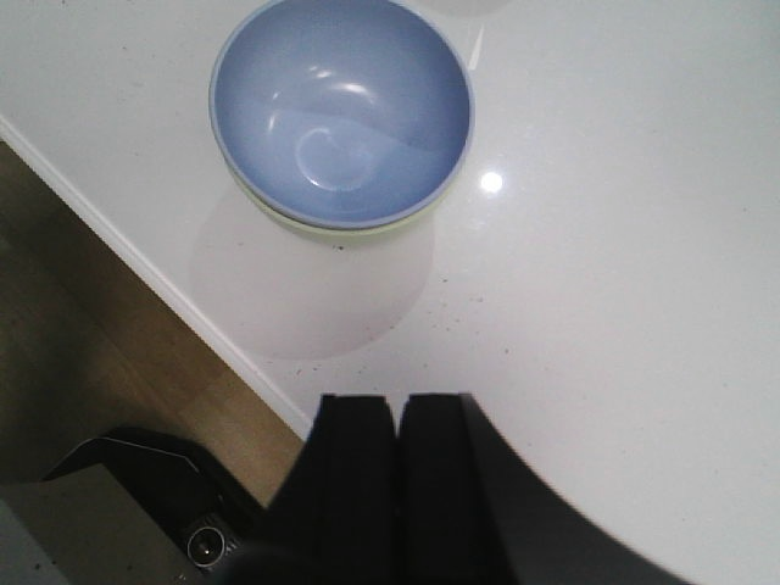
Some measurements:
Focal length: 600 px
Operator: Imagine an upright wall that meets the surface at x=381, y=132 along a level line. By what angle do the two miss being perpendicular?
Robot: Approx. 20 degrees.
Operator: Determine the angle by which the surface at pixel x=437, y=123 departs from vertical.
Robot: Approx. 34 degrees.
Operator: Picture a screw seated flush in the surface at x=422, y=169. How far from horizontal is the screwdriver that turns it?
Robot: Approx. 44 degrees.
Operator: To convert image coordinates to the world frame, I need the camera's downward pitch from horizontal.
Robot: Approx. 69 degrees.
